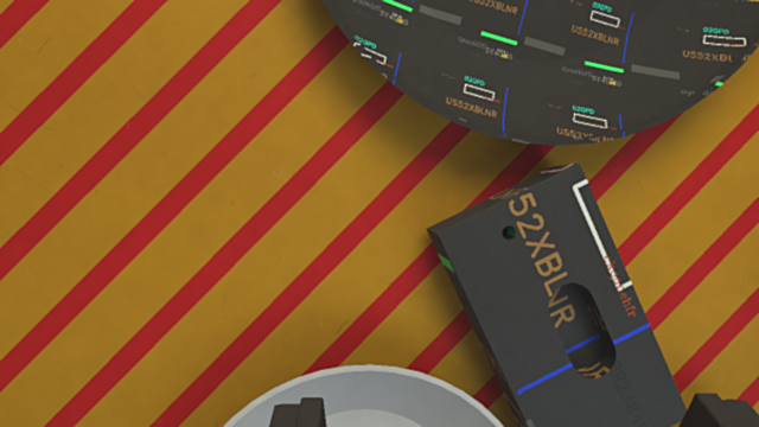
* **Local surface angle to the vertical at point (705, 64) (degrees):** 61 degrees
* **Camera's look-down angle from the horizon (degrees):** 85 degrees
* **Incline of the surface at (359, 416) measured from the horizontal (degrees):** 0 degrees
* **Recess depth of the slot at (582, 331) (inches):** 0.4 inches
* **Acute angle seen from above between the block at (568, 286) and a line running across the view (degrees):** 64 degrees
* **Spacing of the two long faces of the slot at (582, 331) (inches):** 0.9 inches
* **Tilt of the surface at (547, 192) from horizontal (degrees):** 0 degrees
